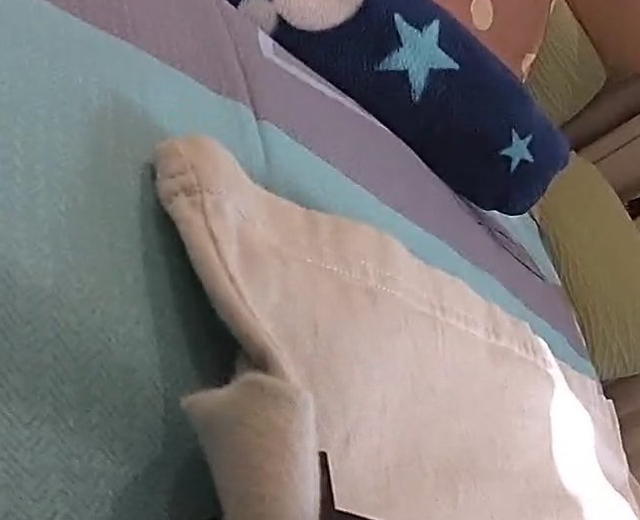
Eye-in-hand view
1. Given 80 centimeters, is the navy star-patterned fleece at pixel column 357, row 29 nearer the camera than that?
Yes.
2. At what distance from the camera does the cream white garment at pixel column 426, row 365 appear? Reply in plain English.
Somewhere near 17.9 centimeters.
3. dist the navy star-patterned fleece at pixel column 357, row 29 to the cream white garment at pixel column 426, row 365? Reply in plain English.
That's roughly 25.9 centimeters.
